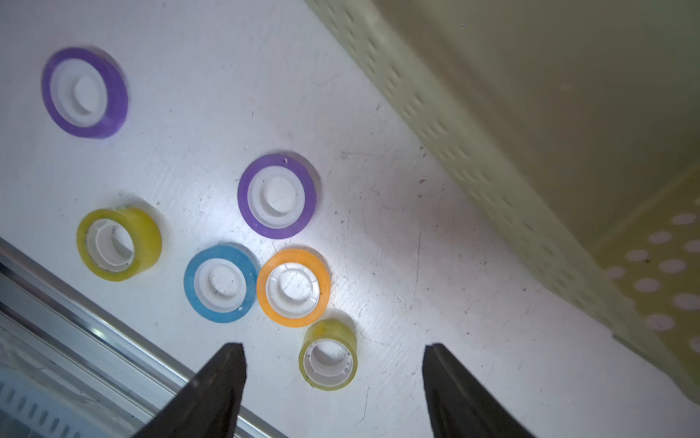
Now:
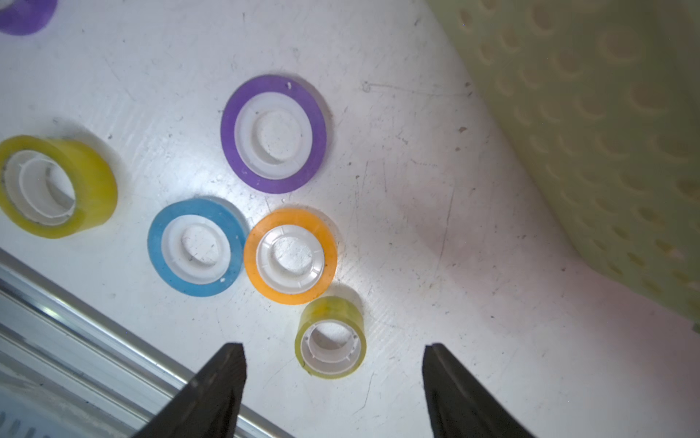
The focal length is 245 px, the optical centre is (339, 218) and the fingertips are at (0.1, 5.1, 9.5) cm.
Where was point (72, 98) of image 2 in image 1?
[132, 177]
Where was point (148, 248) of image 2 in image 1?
[183, 285]
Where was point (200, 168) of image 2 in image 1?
[223, 222]
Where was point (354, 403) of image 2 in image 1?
[354, 415]
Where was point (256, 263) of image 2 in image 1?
[266, 294]
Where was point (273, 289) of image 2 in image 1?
[280, 315]
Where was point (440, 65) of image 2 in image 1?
[398, 136]
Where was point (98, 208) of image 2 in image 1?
[149, 257]
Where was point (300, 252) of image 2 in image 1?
[301, 283]
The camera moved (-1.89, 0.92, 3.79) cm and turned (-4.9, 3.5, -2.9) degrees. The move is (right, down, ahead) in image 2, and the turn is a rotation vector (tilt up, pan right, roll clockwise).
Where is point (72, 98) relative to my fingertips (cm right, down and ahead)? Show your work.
Same point in image 1: (132, 177)
Lens distortion: small, but non-square pixels can throw off triangulation
Depth: about 13.0 cm
Right of the camera: about -14.2 cm
Down from the camera: about -6.0 cm
From the fingertips = (right, down, depth) - fingertips = (-14.2, -6.0, 13.0) - (0.1, 5.1, 9.5) = (-14.3, -11.1, 3.5) cm
Between the fingers? no
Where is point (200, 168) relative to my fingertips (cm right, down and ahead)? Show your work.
Same point in image 1: (223, 222)
Lens distortion: small, but non-square pixels can throw off triangulation
Depth: about 14.0 cm
Right of the camera: about -7.9 cm
Down from the camera: about -2.7 cm
From the fingertips = (right, down, depth) - fingertips = (-7.9, -2.7, 14.0) - (0.1, 5.1, 9.5) = (-8.0, -7.8, 4.5) cm
Between the fingers? no
